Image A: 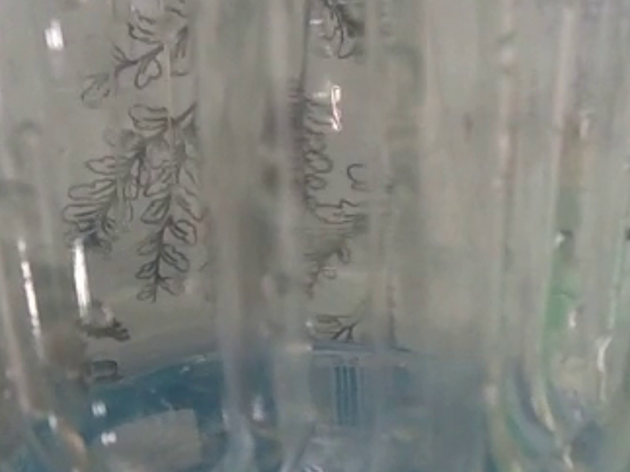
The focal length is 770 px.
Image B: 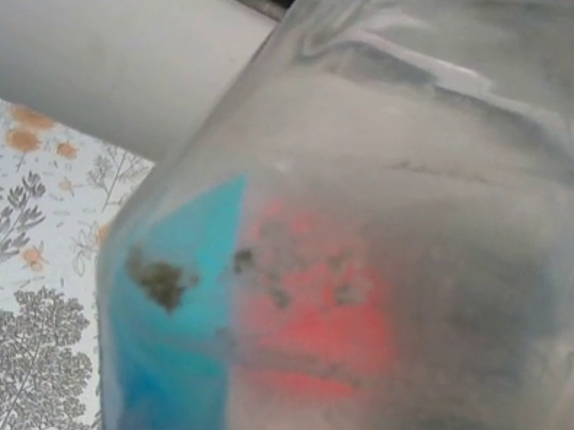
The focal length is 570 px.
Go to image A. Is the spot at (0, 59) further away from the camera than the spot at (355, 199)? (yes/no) No.
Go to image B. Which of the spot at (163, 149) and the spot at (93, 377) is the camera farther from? The spot at (163, 149).
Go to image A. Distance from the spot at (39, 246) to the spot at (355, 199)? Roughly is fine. 0.04 m.
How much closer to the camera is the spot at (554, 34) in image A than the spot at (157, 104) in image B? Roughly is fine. 0.60 m.
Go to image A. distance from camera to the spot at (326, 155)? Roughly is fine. 0.10 m.
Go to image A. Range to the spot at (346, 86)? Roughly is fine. 0.10 m.
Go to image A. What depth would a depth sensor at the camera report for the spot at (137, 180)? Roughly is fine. 0.10 m.
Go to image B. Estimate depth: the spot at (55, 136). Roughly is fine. 0.58 m.
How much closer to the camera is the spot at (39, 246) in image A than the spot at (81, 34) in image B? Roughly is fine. 0.57 m.
